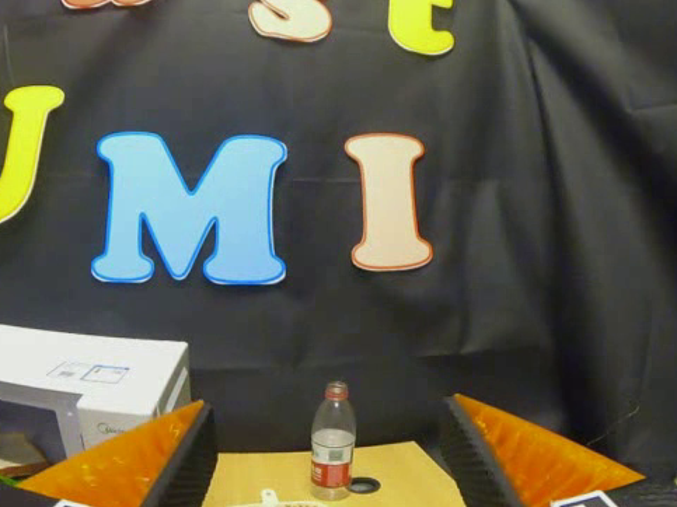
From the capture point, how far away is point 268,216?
2.598ft

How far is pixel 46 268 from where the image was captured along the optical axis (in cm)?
67.2

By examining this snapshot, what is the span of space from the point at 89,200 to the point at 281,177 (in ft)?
1.163

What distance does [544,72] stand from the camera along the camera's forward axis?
2.797ft

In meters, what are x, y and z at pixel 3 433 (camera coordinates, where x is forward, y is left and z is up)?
(0.439, 0.444, -0.290)

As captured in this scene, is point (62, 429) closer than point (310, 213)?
Yes

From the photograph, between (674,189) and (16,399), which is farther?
(674,189)

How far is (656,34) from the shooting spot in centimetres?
57.8

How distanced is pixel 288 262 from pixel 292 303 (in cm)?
8.3

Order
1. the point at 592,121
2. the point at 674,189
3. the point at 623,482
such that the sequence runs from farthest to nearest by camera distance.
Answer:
the point at 592,121
the point at 674,189
the point at 623,482

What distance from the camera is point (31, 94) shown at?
661 millimetres

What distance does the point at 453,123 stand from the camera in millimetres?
896

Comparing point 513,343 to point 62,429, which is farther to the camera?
point 513,343

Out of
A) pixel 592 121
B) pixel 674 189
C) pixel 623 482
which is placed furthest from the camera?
pixel 592 121

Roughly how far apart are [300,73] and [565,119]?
1.827 ft

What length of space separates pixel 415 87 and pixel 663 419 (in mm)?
896

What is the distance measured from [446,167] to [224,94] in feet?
1.545

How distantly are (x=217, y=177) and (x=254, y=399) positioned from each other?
460 millimetres

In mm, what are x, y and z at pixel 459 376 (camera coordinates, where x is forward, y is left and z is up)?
(850, -242, -281)

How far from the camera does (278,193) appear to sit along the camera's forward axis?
799mm

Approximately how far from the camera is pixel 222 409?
2.450 feet

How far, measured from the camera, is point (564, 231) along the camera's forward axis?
81.1cm

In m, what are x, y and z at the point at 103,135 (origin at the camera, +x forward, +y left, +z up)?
(0.710, 0.428, 0.238)
